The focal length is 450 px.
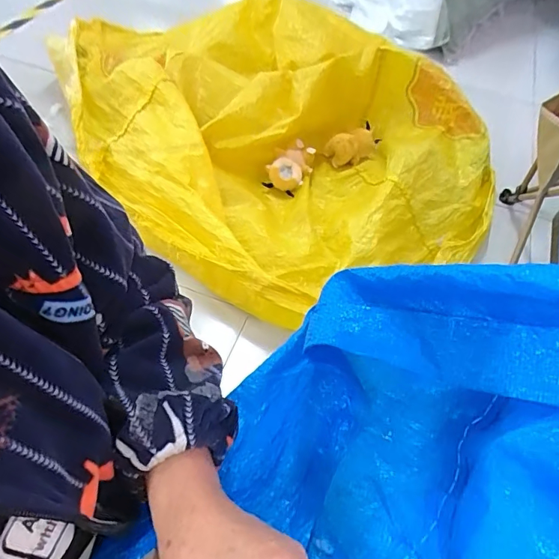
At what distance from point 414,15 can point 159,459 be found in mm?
1810

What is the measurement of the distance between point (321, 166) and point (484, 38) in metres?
1.307

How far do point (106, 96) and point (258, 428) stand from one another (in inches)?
43.07

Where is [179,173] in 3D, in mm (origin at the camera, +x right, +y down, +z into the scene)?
(-217, -229, 966)

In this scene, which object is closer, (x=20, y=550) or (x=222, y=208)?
(x=20, y=550)

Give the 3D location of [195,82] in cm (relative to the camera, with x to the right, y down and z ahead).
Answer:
(-22.6, -53.1, 121.3)

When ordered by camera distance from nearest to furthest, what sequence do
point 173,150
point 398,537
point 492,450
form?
point 492,450, point 398,537, point 173,150

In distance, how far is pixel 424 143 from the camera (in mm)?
1201

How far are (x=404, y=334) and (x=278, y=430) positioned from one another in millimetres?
139

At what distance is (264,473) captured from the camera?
0.366 metres

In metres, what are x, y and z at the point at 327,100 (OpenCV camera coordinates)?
(0.129, -0.488, 1.229)

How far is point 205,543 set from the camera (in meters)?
0.233

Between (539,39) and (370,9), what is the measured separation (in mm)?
1002

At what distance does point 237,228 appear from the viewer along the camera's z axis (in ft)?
3.328

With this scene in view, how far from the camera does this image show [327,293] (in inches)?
14.79

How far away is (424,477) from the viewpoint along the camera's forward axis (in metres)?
0.392

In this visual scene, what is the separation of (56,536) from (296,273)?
789 mm

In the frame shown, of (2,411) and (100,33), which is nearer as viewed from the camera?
(2,411)

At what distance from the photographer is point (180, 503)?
0.812 feet

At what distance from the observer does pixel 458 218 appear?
1.146 meters

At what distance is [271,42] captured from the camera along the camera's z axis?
50.17 inches

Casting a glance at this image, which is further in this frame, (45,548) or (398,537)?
(398,537)

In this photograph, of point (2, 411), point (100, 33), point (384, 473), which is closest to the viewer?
point (2, 411)
